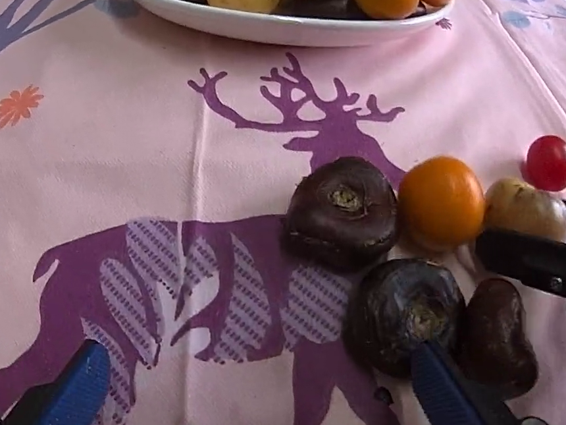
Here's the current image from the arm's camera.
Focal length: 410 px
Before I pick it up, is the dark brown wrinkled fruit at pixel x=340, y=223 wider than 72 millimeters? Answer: No.
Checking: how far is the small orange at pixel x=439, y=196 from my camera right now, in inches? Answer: Approximately 5.5 inches.
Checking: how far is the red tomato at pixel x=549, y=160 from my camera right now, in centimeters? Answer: Depth: 16.8 centimeters.
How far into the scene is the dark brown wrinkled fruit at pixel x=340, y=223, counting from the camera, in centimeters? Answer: It's about 13.6 centimeters away.
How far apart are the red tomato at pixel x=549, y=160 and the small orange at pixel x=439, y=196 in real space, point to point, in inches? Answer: Best guess: 3.6 inches.
